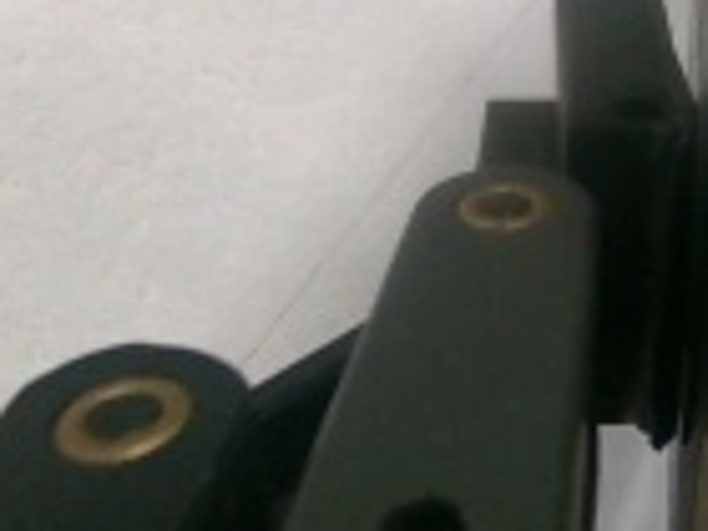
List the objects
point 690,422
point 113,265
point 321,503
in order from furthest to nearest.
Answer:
point 113,265 > point 690,422 > point 321,503

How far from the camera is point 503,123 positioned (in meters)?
0.100

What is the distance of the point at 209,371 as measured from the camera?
0.239ft

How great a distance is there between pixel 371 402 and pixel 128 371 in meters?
0.017

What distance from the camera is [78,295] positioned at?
0.512 feet

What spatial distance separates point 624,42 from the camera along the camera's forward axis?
95mm

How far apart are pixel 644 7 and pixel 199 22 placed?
0.088 metres

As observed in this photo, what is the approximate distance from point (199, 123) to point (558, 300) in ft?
0.344

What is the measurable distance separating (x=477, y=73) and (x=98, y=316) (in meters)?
0.069

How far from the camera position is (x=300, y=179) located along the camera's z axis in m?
0.168

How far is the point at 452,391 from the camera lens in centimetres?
6.5

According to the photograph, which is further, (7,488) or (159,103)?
(159,103)

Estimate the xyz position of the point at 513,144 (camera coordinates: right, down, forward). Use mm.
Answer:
(14, -11, 98)

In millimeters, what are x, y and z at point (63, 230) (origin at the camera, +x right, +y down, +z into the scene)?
(-37, -5, 158)

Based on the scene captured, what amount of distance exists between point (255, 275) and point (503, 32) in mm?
60

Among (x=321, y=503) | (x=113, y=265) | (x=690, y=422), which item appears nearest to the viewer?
(x=321, y=503)

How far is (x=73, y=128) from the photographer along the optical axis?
0.534 ft

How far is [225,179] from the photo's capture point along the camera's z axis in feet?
0.542

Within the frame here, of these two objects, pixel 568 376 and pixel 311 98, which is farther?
pixel 311 98

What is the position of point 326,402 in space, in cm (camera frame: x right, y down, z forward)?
(-0.1, 0.9, 7.9)

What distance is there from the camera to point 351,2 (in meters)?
0.179

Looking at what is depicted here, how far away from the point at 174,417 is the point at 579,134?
0.122 feet

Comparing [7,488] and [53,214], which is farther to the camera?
[53,214]
